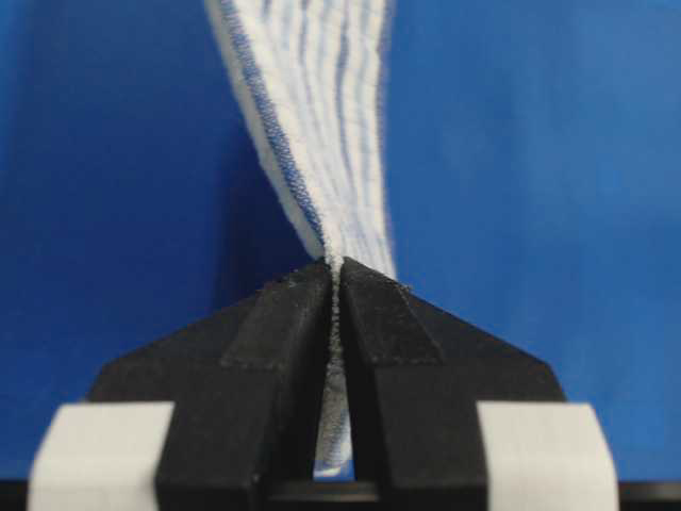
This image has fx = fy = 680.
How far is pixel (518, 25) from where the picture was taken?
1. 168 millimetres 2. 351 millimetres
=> 2
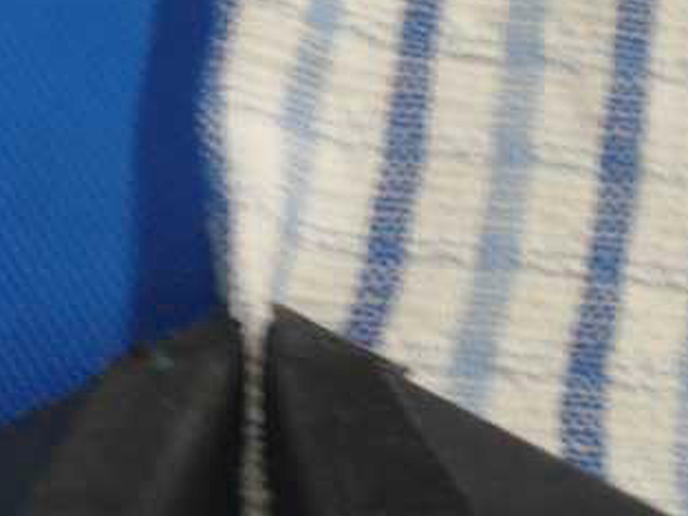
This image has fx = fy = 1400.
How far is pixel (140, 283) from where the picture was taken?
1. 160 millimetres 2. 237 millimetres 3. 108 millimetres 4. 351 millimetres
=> 1
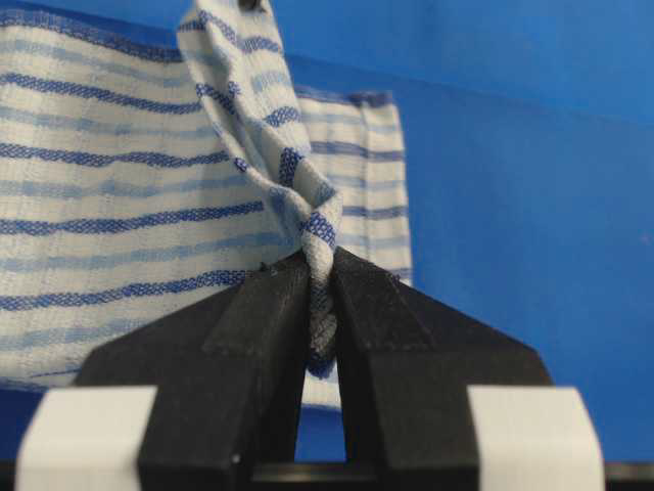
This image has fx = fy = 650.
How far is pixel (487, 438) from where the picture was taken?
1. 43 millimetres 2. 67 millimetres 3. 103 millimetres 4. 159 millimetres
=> 2
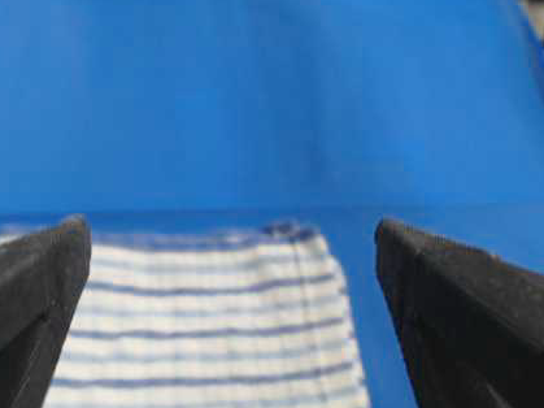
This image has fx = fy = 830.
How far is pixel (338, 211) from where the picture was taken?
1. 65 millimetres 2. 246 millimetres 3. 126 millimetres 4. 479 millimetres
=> 4
